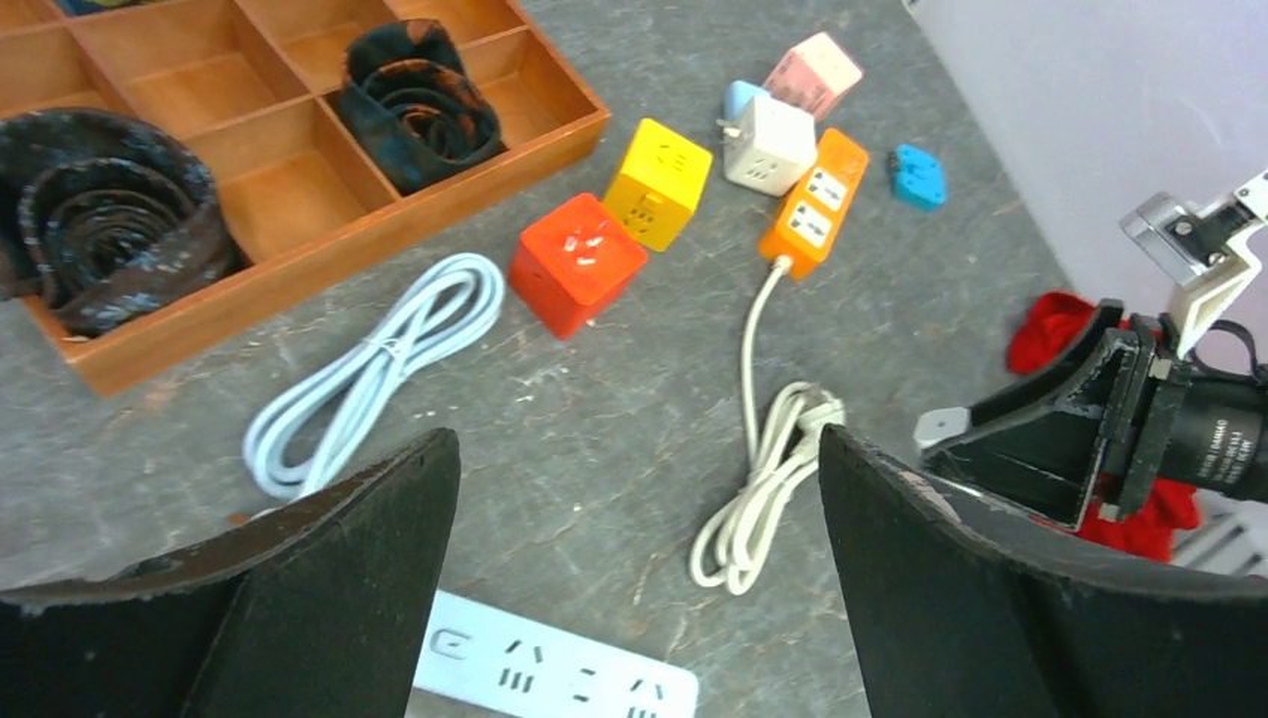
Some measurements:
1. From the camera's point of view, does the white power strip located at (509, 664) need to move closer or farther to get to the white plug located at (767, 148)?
farther
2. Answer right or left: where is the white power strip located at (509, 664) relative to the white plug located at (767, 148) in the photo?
left
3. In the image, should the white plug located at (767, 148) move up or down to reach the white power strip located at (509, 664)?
down
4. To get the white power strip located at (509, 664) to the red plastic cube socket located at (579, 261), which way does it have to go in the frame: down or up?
up
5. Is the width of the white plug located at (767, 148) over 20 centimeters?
No.
